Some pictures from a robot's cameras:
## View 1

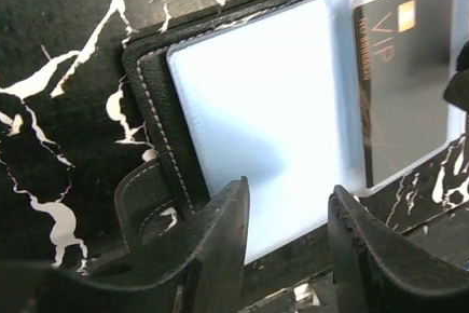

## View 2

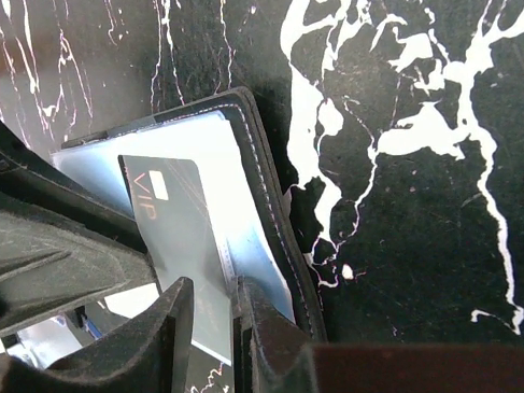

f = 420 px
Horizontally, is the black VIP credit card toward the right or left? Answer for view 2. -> left
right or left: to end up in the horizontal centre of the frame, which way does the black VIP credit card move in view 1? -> left
